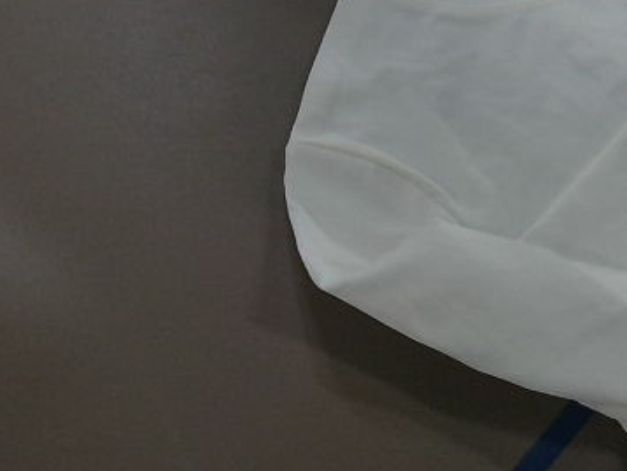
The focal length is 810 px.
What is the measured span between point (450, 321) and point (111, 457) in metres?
0.153

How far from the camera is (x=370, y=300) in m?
0.353

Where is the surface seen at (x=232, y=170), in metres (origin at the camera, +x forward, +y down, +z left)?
(0.383, -0.030, 0.038)

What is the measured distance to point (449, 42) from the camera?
415 mm

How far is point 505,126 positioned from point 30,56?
0.773 feet

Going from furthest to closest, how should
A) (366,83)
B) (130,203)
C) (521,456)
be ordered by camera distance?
(366,83)
(130,203)
(521,456)

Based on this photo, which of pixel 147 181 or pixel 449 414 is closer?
pixel 449 414

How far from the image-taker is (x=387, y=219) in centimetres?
37.1

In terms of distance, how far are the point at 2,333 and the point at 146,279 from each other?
6.6 centimetres

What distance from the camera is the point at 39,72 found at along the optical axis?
40.6 centimetres

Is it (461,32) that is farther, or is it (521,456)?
(461,32)

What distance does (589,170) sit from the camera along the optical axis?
1.257 feet

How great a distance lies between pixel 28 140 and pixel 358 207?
0.160 meters

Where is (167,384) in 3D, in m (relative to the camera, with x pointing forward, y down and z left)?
(0.337, 0.063, 0.061)

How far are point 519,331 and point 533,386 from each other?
26mm

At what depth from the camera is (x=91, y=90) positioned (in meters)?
0.402

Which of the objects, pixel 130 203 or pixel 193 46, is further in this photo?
pixel 193 46

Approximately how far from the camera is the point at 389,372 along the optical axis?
0.341m

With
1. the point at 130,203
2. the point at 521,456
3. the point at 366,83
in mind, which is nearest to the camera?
the point at 521,456

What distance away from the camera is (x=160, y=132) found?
39.2cm

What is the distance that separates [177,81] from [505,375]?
20.9 cm

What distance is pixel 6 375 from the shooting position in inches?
13.28

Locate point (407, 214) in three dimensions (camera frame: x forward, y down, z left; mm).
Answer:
(373, -9, -42)
